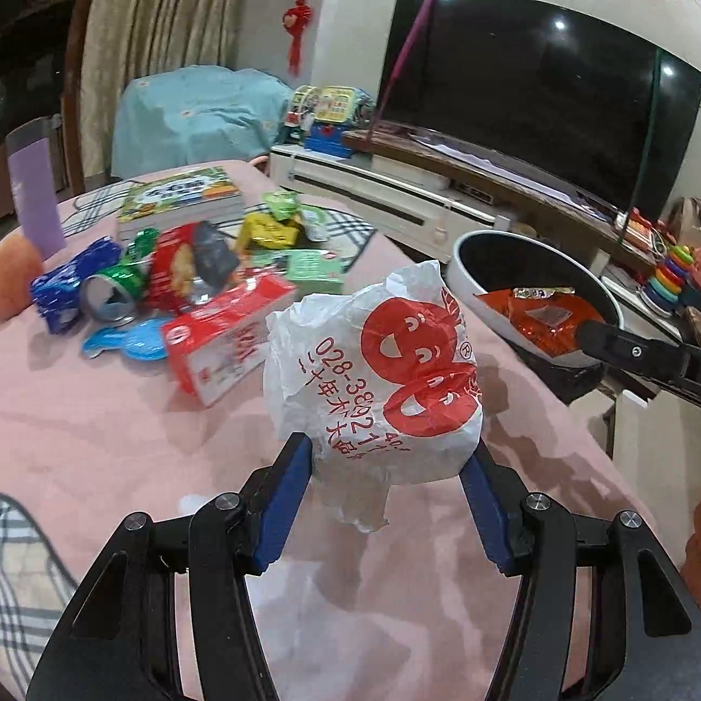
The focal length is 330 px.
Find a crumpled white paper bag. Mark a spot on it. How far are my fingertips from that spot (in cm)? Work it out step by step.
Where the fingertips would meet: at (381, 441), depth ≈ 13.1 cm
Crumpled white paper bag: at (377, 378), depth ≈ 10.5 cm
Forward = object depth − fingertip depth = 10.5 − 13.1 = -2.6 cm
Right of the fingertips ≈ -0.1 cm
Down from the fingertips ≈ -2.7 cm
Distance = √(forward² + right² + down²) = √((-2.6)² + (-0.1)² + (-2.7)²) = 3.7 cm
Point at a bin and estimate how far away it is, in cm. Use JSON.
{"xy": [466, 275], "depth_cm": 27.9}
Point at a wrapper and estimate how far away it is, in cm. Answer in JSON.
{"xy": [544, 318], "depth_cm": 16.8}
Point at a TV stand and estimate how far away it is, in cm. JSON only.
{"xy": [398, 189], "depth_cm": 113.1}
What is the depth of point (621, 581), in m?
0.045
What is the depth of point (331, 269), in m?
0.244
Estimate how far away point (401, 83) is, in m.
1.029
